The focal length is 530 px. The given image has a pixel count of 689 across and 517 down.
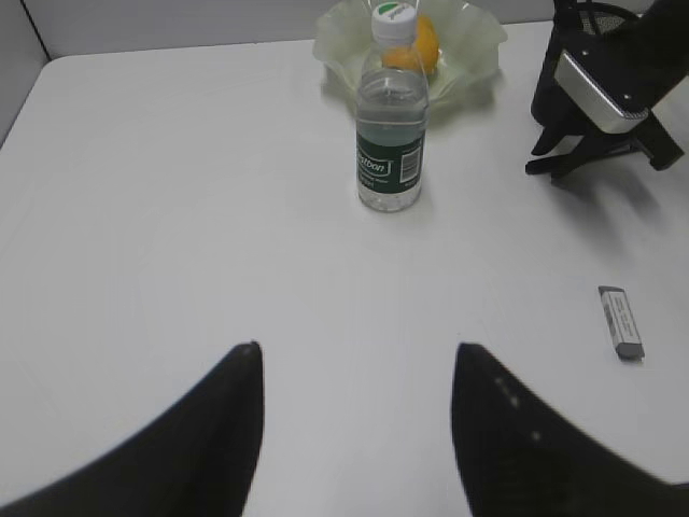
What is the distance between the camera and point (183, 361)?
0.385 metres

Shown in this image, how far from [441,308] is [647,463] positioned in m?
0.162

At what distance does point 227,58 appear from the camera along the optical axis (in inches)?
26.03

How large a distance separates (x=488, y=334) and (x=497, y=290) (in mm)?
43

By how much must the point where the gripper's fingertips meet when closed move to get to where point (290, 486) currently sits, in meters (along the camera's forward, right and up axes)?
(0.207, -0.036, -0.115)

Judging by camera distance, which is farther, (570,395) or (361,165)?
(361,165)

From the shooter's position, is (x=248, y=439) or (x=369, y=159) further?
(x=369, y=159)

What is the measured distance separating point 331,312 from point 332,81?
323 millimetres

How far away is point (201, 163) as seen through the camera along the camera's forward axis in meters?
0.531

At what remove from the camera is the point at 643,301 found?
0.411 m

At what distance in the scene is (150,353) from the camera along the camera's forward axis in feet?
1.278

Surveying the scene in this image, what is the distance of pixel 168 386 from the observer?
372 mm

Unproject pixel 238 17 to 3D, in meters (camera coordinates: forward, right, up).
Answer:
(0.660, -0.131, 0.275)

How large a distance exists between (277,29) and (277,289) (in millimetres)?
397

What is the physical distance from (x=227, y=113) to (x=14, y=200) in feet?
0.734

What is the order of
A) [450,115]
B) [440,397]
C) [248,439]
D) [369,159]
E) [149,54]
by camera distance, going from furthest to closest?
[149,54] > [450,115] > [369,159] > [440,397] > [248,439]

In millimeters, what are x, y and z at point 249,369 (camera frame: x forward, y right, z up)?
(104, -19, -25)

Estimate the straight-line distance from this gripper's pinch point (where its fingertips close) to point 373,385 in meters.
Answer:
0.258

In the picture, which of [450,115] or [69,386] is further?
[450,115]

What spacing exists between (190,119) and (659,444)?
51.3 cm

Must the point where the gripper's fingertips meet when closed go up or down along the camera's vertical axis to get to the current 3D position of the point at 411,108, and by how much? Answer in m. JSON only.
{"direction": "up", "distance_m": 0.136}

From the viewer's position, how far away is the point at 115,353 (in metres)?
0.390

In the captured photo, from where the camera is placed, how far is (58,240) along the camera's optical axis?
0.465m

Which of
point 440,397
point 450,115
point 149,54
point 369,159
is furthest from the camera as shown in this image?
point 149,54

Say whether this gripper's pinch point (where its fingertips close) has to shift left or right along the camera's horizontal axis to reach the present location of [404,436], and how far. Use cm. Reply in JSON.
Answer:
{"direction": "right", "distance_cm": 3.6}

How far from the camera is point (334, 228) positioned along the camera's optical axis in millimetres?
468

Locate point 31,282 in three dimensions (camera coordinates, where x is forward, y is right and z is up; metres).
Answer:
(0.435, -0.255, -0.034)
